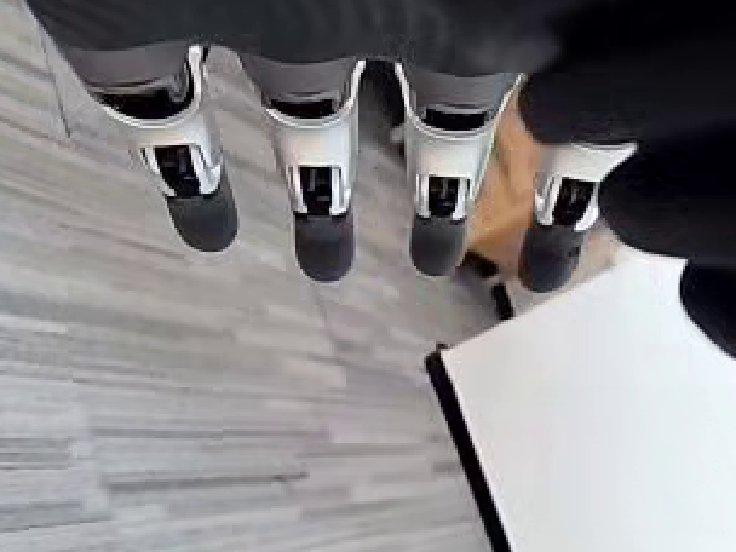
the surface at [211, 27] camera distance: 3.7 inches
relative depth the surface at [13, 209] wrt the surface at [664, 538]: -14.5 inches
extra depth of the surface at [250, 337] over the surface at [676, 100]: 43.9 inches
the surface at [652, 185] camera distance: 2.7 inches
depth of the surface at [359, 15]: 3.3 inches
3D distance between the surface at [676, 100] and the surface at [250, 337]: 44.9 inches
